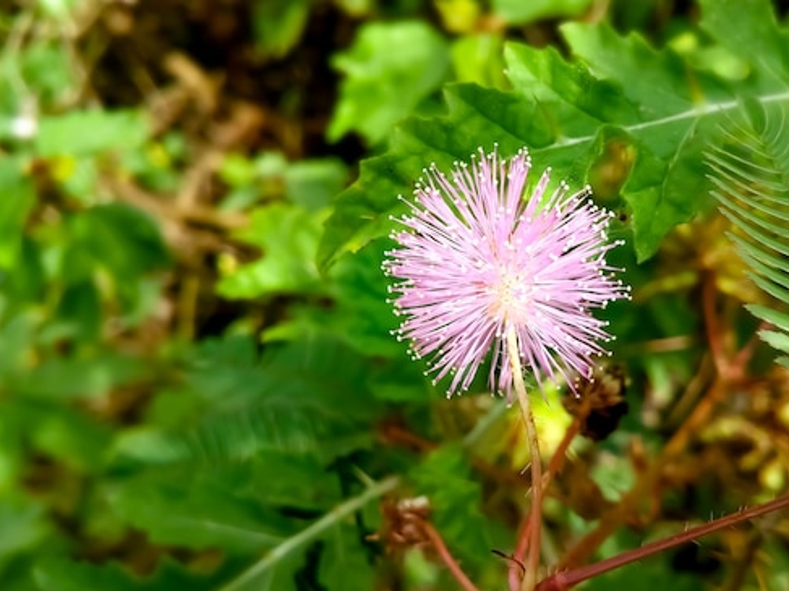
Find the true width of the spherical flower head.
2.1 centimetres

